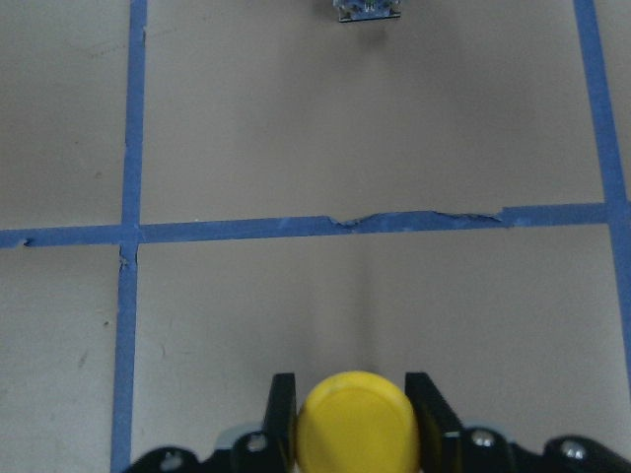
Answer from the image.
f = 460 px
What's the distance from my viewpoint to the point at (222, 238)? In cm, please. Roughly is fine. about 23 cm
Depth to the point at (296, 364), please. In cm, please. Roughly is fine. about 22 cm
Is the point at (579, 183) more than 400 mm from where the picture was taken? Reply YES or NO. NO
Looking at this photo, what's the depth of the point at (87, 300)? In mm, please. about 235 mm
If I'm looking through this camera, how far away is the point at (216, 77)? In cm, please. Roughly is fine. about 25 cm
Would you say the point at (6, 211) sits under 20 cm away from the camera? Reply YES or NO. NO
